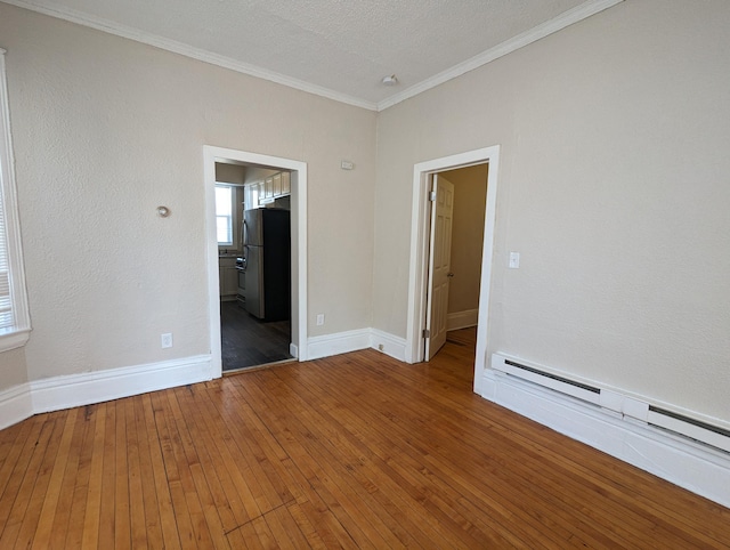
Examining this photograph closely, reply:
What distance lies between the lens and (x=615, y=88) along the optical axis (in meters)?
2.06

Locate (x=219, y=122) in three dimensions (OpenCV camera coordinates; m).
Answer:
(-1.31, -1.37, 2.96)

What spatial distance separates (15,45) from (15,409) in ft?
8.16

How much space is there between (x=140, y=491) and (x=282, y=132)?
3029 mm

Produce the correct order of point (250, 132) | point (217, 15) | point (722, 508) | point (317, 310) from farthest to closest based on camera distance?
point (317, 310)
point (250, 132)
point (217, 15)
point (722, 508)

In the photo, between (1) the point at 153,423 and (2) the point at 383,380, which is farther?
(2) the point at 383,380

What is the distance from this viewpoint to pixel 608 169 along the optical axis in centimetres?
211

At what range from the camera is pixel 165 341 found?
2885mm

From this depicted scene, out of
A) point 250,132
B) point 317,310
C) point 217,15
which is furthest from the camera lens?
point 317,310

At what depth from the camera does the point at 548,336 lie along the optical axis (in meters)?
2.47

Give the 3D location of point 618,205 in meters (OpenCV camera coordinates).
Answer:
(1.60, -0.44, 2.08)

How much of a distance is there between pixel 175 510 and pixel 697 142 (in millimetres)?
3341

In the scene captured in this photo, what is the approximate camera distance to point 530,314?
101 inches

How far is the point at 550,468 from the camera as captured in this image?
200cm

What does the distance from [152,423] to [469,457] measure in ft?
7.25

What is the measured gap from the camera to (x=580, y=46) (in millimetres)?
2213

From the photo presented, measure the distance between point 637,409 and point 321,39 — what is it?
3380mm

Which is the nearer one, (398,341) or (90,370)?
(90,370)

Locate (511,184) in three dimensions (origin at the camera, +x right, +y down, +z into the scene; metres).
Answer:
(1.18, -0.73, 2.64)

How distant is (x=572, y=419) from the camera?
231 cm

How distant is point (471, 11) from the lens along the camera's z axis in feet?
7.32

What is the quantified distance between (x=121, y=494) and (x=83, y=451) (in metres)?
0.59

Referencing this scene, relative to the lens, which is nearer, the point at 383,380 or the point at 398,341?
the point at 383,380
